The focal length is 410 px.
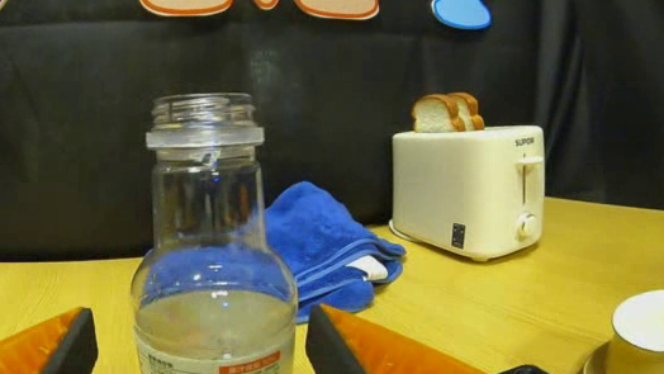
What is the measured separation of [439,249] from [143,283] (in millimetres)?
446

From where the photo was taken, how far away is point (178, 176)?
0.117 meters

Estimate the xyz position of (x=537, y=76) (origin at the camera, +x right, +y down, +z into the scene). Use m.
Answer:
(0.451, -0.231, 0.750)

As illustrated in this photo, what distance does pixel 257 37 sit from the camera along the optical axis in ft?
1.487

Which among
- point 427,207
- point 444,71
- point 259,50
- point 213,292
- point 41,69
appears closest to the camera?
point 213,292

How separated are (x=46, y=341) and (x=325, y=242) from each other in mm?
307

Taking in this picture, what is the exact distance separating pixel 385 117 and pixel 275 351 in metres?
0.489

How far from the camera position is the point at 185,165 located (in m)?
0.117

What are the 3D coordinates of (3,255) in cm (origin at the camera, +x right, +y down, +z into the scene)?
(-39.0, 11.4, 37.3)

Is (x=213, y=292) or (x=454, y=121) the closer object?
(x=213, y=292)

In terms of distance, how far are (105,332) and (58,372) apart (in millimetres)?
223

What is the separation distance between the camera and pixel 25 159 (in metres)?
0.359

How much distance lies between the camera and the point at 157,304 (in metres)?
0.114

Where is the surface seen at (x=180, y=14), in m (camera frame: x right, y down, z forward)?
(-0.162, -0.222, 0.396)

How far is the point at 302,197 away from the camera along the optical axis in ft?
1.532

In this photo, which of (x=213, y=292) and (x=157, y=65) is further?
(x=157, y=65)

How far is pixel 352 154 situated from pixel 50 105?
1.291 feet

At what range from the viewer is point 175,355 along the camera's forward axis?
11.1cm

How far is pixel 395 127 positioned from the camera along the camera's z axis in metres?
0.585

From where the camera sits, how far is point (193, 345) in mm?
111

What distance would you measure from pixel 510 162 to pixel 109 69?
0.457 metres

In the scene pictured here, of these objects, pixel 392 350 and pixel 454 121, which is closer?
pixel 392 350

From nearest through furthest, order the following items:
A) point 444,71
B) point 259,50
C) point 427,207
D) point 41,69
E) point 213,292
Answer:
point 213,292
point 41,69
point 259,50
point 427,207
point 444,71
